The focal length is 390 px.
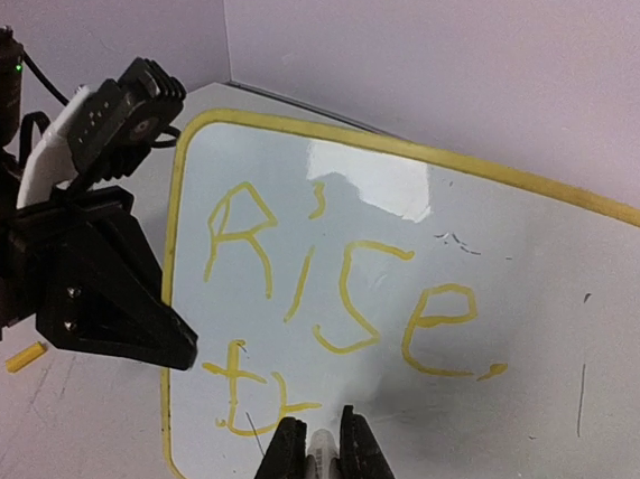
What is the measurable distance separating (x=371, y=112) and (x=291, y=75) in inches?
6.68

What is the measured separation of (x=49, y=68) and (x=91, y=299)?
0.497 metres

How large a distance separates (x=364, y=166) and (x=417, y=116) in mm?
448

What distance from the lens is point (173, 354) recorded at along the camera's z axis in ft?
0.537

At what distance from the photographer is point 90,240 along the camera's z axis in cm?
15.5

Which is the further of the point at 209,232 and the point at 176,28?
the point at 176,28

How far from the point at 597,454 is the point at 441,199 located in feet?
0.419

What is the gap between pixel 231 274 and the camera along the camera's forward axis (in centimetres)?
15.3

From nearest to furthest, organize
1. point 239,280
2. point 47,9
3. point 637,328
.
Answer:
point 637,328, point 239,280, point 47,9

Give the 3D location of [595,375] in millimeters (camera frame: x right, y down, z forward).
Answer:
(101, 50, 111)

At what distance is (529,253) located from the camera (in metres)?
0.113

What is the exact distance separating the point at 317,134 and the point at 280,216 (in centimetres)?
3.3

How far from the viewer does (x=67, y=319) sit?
0.514ft

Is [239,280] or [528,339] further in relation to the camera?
[239,280]

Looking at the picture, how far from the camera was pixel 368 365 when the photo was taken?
14.0cm

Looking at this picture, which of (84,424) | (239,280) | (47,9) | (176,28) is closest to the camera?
(239,280)

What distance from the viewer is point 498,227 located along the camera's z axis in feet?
0.380

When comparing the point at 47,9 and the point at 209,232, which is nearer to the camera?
the point at 209,232

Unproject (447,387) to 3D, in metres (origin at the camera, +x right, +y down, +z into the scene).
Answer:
(0.048, 0.055, 0.131)

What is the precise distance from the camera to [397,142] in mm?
122

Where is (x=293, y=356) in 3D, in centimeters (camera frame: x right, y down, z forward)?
(-1.1, 4.7, 15.1)

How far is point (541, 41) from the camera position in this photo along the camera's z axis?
354 mm

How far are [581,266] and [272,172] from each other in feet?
0.371
